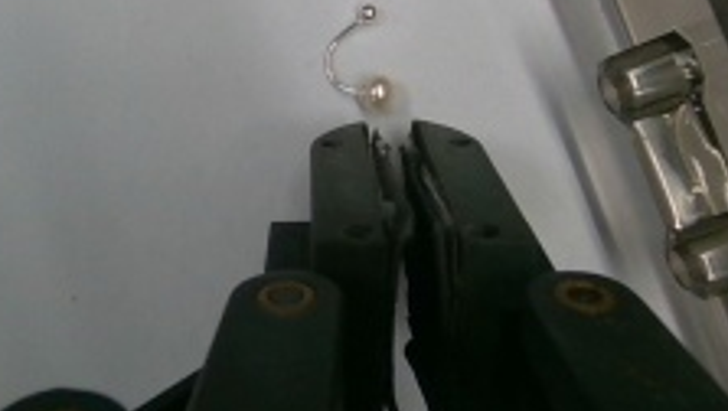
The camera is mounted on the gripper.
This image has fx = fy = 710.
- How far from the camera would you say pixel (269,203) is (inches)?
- It's about 4 in away.
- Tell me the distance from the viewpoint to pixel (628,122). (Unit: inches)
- It's 4 in away.
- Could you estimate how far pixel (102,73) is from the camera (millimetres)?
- Maybe 113 mm.
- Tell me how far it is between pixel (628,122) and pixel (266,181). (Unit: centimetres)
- About 5 cm, straight-line.
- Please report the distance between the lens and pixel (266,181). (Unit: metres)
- 0.11 m or so.
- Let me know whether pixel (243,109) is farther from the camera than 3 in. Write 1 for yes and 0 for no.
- 1
